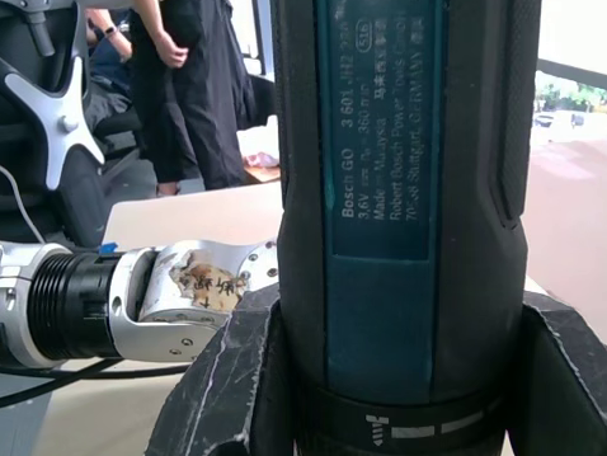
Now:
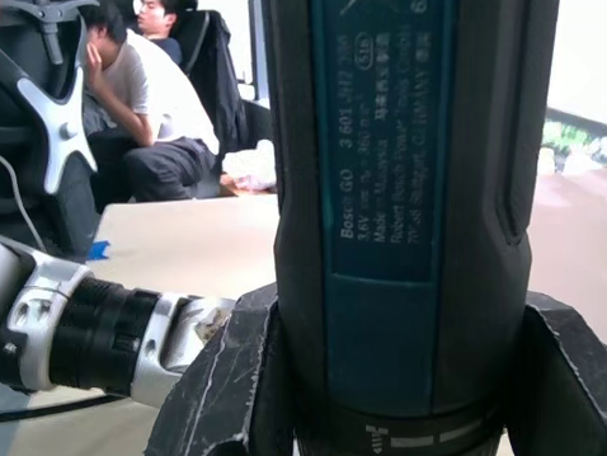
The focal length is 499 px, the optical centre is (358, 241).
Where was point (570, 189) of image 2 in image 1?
[591, 158]
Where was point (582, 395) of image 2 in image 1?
on the gripper
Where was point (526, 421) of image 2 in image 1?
on the gripper
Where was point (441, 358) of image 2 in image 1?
on the gripper
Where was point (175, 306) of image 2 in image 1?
moved
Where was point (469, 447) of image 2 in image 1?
on the gripper
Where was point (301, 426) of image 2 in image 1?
on the gripper
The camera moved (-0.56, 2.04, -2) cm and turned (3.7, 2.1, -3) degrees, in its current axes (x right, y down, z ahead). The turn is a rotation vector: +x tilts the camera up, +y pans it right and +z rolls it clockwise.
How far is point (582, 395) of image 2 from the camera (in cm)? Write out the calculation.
In image 1: it moves with the camera, so can't triangulate
Depth ~ 6.0 cm
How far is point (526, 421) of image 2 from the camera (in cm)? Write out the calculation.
In image 1: it moves with the camera, so can't triangulate
Depth ~ 7.6 cm
